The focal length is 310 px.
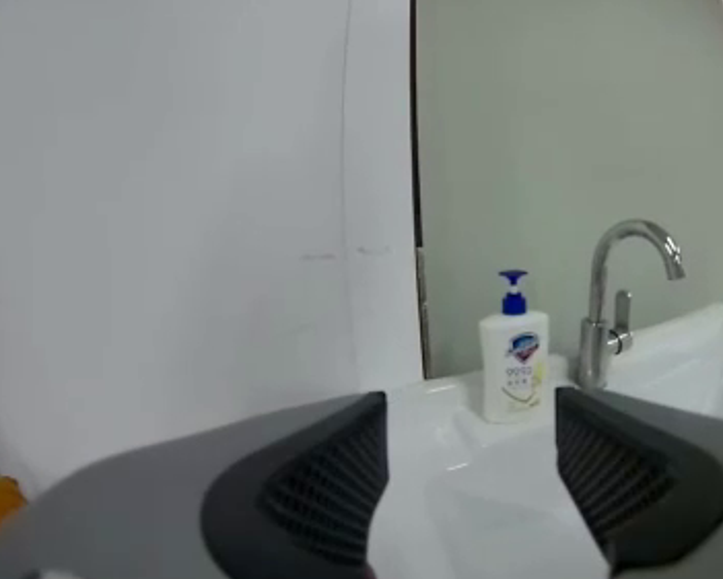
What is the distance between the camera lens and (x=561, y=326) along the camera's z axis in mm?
571

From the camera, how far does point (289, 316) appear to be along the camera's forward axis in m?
0.436

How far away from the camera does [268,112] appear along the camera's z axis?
1.316 ft

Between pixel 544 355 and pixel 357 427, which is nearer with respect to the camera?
pixel 357 427

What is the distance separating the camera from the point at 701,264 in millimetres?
548

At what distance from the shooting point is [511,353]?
0.342m

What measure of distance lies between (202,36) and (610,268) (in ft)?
2.979

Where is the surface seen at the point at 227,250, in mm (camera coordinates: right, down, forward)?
(-181, -49, 427)

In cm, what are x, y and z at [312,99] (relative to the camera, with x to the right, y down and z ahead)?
(-8.1, -25.7, 39.6)

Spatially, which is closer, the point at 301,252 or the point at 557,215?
the point at 301,252

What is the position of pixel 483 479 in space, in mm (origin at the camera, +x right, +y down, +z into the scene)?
(129, 231, 327)

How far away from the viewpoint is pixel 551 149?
52.5 centimetres

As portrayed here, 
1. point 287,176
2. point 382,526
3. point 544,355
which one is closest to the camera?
point 382,526

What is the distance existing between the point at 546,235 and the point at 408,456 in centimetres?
48.7

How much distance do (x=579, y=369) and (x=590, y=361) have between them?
26 mm

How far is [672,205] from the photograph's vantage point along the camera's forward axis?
20.85 inches

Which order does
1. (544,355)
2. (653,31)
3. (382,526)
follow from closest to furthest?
(382,526), (544,355), (653,31)

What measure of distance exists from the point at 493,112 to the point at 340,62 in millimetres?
328

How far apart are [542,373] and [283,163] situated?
44.1cm

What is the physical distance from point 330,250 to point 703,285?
1032 mm

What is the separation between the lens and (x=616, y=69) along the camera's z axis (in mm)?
487

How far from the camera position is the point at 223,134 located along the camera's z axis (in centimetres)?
40.7

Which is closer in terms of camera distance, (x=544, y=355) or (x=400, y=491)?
(x=400, y=491)
